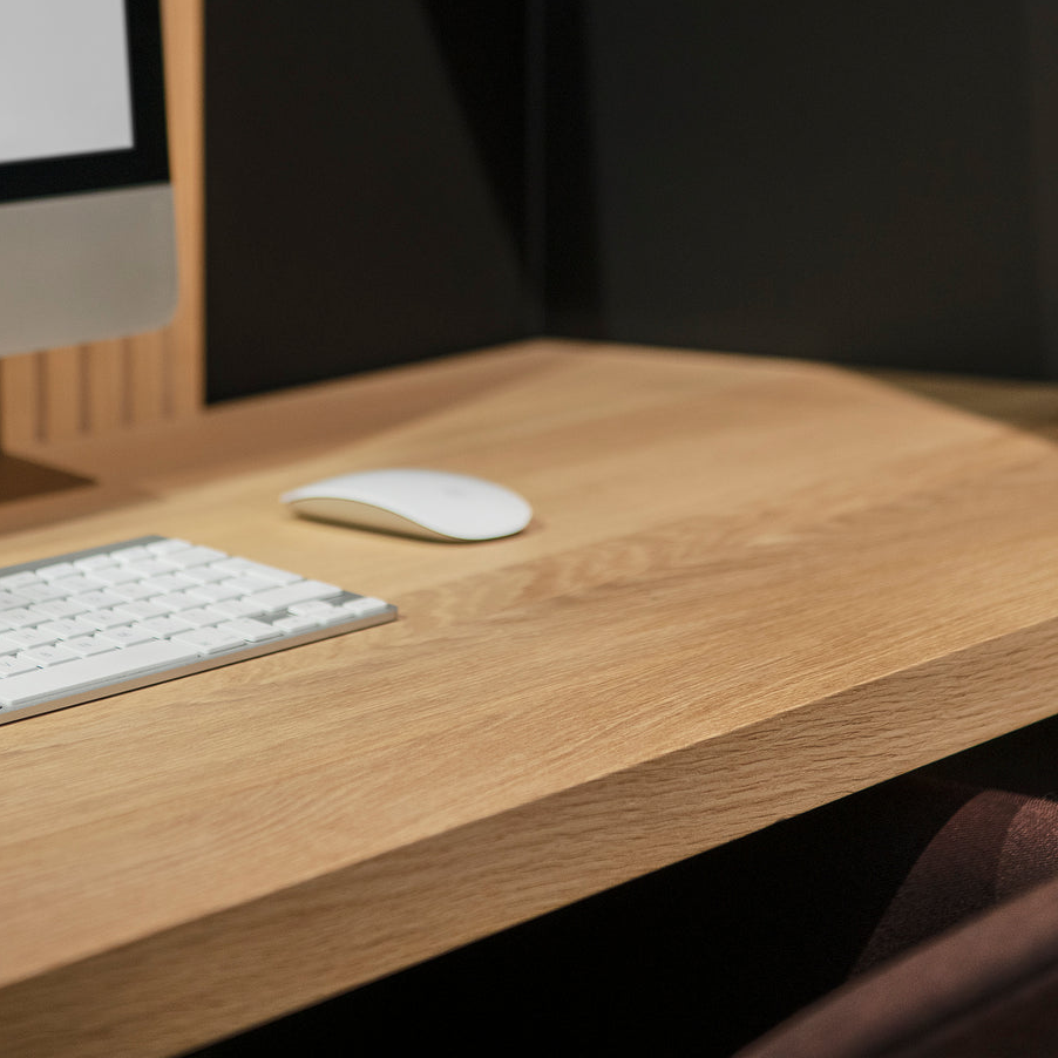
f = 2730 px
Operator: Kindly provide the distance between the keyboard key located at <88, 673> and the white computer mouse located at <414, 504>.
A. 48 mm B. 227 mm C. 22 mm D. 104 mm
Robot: B.
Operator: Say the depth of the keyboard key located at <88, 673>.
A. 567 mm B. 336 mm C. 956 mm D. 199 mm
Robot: C.
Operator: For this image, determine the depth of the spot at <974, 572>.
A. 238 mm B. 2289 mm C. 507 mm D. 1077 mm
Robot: D.
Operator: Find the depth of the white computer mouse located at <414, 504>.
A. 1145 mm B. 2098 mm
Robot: A.
